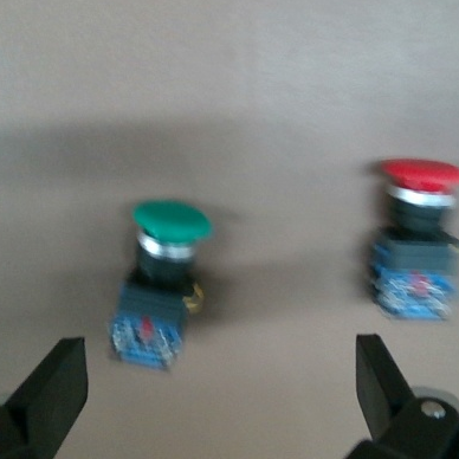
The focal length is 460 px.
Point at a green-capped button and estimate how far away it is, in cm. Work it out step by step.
Pixel: (168, 221)
Opposite edges: (137, 222), (209, 222)
Size in the image = 209 - 137 = 72 px
Real size: about 3.5 cm
Distance = focal length * real size / size in the image = 460 * 3.5 / 72 = 22.4 cm
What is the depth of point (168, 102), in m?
0.227
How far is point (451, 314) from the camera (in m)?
0.252
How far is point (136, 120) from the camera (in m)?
0.228
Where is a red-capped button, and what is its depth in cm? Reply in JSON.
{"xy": [426, 175], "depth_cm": 21.1}
